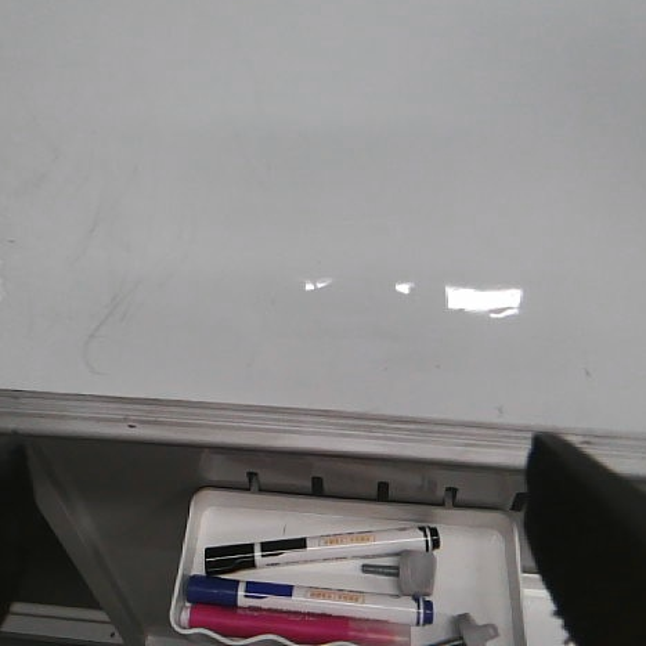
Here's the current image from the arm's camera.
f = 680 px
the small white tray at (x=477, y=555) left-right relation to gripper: Right
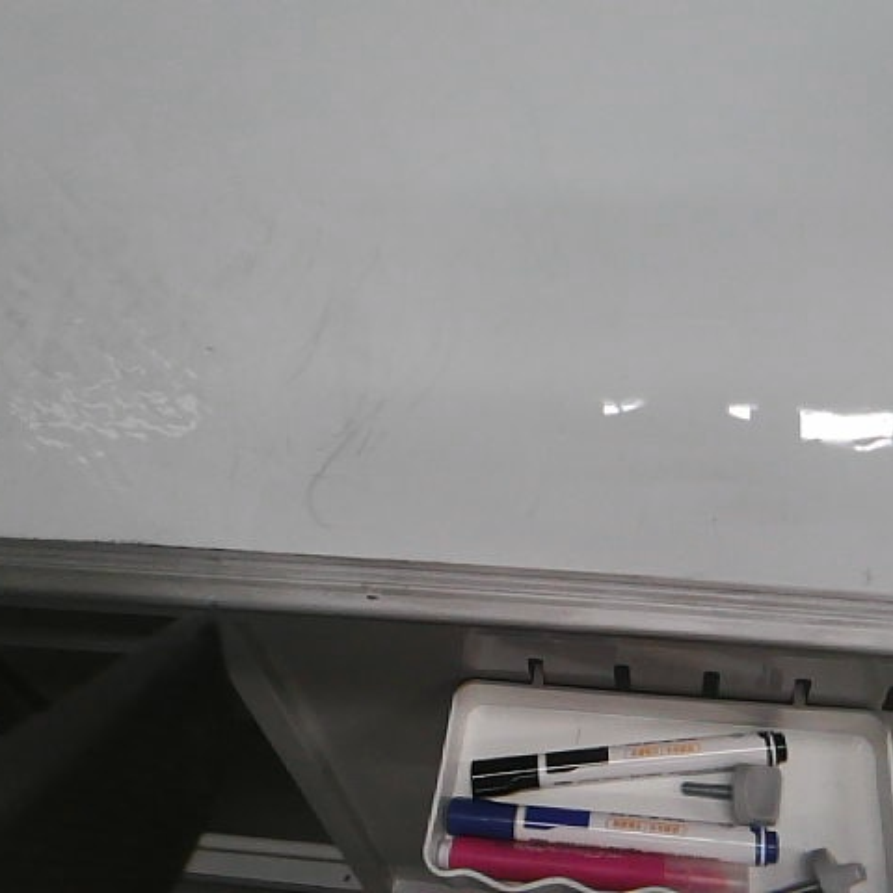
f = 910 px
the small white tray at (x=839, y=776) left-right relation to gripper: Right
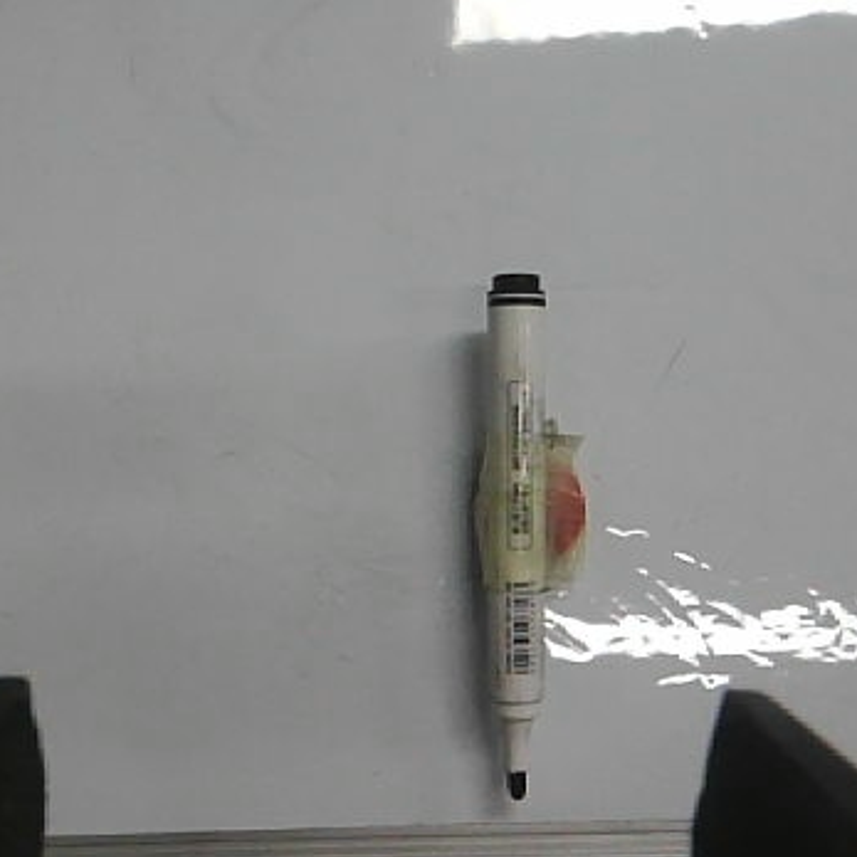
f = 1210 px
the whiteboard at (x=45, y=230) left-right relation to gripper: Left
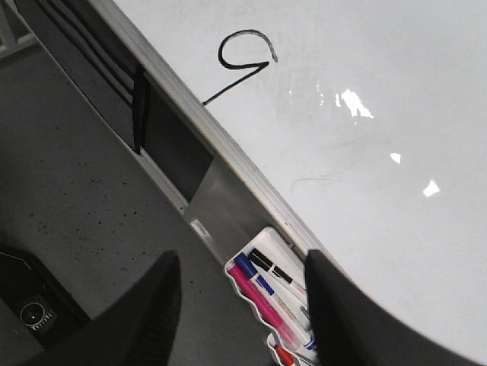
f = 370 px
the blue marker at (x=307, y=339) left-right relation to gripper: Right
